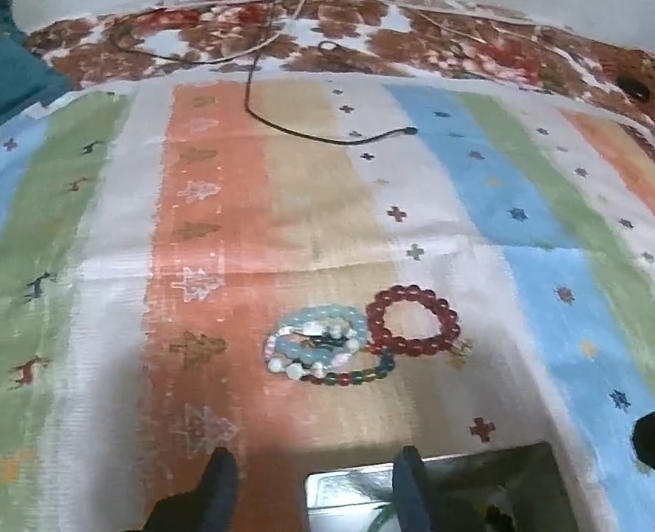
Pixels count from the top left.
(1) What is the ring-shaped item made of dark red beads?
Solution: A beaded bracelet.
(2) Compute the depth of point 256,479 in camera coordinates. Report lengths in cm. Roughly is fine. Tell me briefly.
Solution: 24 centimetres.
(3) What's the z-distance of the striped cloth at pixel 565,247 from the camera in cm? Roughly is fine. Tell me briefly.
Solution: Maybe 43 centimetres.
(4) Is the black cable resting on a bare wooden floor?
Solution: No, the black cable is resting on fabric.
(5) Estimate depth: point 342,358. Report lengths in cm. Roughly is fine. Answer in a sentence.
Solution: I'd say 32 centimetres.
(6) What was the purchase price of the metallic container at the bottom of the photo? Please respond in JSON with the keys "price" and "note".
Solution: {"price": null, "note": "The purchase price cannot be determined from the photo."}
